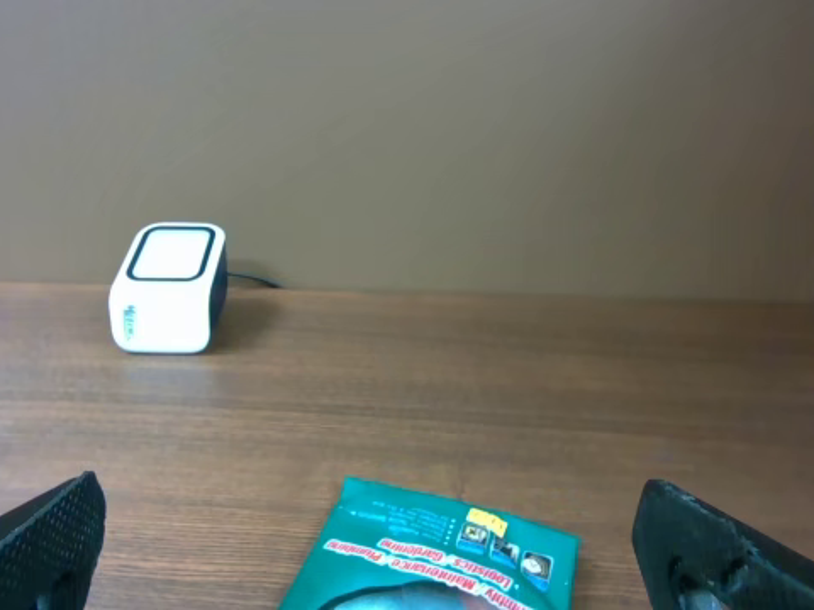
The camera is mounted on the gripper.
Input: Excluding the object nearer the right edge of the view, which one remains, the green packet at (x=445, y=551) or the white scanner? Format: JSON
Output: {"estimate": "the white scanner"}
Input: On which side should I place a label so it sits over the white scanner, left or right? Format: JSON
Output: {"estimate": "left"}
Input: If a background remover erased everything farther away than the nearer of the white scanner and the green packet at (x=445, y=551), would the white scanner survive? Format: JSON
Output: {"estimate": "no"}
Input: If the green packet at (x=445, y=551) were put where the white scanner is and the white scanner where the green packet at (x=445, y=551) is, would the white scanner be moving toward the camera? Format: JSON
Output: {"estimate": "yes"}
